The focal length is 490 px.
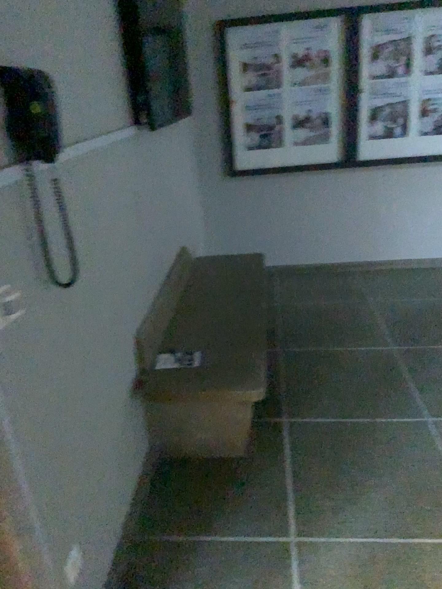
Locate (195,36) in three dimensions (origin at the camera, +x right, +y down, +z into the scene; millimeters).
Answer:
(-181, -1869, 3662)

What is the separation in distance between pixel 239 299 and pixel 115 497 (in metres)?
1.28

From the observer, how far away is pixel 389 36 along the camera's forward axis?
3590mm

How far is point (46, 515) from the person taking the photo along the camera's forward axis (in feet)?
4.17

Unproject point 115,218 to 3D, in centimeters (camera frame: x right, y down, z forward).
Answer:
(-39, -26, 184)

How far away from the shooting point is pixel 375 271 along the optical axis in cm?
415

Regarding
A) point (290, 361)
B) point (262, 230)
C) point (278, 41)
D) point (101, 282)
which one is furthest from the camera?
point (262, 230)

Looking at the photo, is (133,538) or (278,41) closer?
(133,538)

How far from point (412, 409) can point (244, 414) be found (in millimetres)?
869

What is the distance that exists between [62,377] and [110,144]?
0.89m

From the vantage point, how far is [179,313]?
259 cm

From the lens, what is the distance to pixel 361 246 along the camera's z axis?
420 centimetres

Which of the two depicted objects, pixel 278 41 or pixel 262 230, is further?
pixel 262 230

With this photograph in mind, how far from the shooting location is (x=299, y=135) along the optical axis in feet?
12.8

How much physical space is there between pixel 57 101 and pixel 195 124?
265 cm

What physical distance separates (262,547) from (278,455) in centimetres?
48

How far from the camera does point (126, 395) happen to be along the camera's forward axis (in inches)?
75.9

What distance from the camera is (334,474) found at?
2.09 meters

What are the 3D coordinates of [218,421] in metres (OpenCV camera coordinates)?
(-0.01, 0.60, 2.22)

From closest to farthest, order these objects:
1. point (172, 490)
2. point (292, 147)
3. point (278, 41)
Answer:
point (172, 490), point (278, 41), point (292, 147)

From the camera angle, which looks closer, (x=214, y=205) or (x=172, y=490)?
(x=172, y=490)

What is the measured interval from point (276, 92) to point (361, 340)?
2013 millimetres

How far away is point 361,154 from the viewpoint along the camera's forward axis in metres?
3.90
